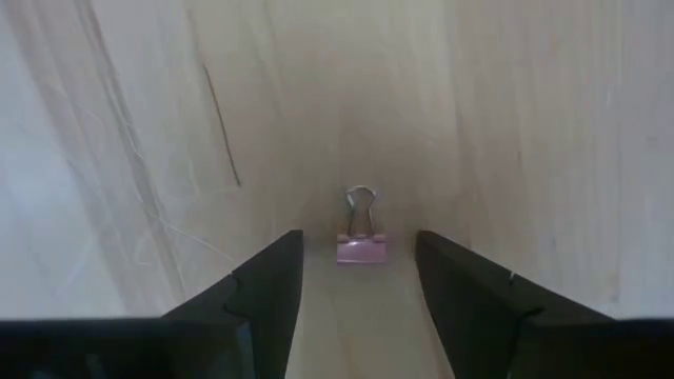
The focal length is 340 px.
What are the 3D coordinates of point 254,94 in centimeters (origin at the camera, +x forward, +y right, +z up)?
(8.8, -2.2, 2.5)

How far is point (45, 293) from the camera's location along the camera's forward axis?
0.343 ft

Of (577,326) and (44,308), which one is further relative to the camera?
(44,308)

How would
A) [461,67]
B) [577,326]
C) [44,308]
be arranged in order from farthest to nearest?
[44,308] → [461,67] → [577,326]

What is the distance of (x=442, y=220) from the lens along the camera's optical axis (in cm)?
9.5

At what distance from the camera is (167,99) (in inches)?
3.49

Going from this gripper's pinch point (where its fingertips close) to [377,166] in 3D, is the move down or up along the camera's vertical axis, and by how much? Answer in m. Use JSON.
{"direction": "up", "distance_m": 0.025}

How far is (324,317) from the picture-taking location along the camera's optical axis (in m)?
0.10

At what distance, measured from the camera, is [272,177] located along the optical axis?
0.305ft

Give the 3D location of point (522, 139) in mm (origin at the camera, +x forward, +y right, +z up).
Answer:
(89, 49, 13)

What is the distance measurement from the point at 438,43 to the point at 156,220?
0.09m

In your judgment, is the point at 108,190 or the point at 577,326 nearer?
the point at 577,326

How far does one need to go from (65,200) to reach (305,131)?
0.07 meters

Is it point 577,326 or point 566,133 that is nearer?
point 577,326

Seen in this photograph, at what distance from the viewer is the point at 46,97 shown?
0.09 metres

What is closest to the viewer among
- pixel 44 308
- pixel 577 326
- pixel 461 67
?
pixel 577 326

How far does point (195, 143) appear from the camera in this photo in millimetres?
92

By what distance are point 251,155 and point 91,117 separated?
45 mm

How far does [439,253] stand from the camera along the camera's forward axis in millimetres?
88

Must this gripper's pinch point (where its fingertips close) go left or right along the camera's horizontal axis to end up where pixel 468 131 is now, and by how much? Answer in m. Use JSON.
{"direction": "right", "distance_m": 0.024}

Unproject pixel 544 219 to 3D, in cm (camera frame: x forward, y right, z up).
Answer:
(9.5, 5.8, -0.9)

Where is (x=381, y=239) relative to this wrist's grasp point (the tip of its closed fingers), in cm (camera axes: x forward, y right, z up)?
(-1.3, 0.2, 0.4)

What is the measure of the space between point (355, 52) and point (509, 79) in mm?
40

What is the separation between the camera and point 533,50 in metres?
0.08

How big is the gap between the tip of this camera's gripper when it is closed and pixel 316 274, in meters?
0.02

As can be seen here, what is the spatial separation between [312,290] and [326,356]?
0.02 metres
